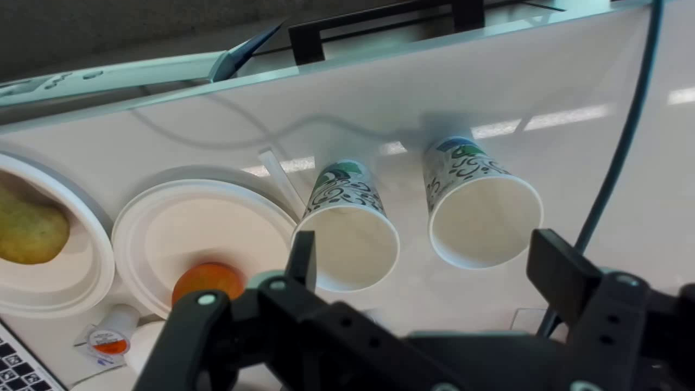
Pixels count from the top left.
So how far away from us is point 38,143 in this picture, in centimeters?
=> 38.9 cm
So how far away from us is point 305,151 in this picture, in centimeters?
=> 39.3 cm
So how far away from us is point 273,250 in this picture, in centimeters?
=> 45.4 cm
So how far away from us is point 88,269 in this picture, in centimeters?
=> 46.1 cm
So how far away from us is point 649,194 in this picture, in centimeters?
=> 41.9 cm
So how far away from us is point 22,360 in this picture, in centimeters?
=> 53.7 cm
